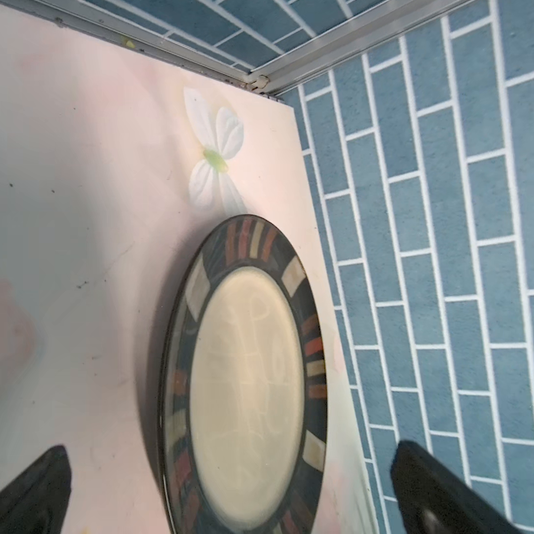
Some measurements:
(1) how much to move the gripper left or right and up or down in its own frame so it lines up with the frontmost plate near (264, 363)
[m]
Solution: Right: 0.029 m, down: 0.093 m.
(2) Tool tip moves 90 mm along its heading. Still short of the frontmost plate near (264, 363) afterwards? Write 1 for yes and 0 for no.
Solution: 1
